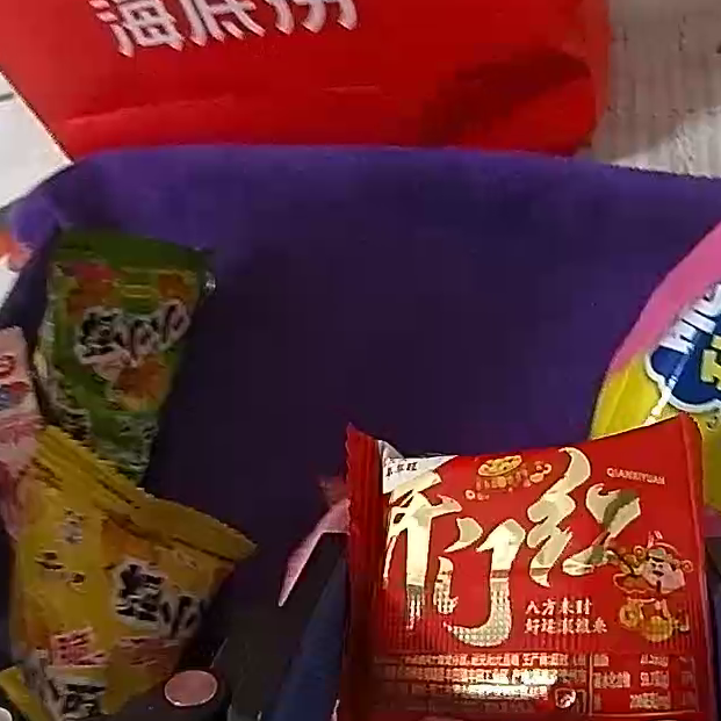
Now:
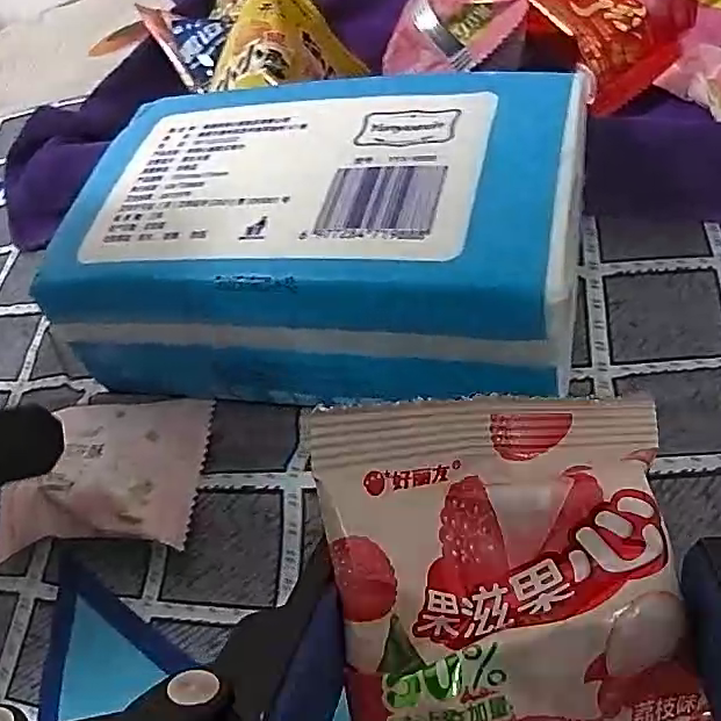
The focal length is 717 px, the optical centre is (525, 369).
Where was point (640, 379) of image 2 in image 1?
out of view
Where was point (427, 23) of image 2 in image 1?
hidden
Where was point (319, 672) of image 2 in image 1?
on the gripper
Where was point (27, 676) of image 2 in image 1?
out of view
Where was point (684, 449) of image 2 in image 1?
out of view
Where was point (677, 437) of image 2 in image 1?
out of view
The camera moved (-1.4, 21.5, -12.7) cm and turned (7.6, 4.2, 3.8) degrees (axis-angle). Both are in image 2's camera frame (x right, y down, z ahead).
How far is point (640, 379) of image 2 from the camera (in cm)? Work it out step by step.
Match in image 1: out of view, so can't triangulate
Estimated depth ≈ 20.2 cm
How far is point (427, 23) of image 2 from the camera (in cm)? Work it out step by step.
Match in image 1: hidden, so can't triangulate
Estimated depth ≈ 24.2 cm
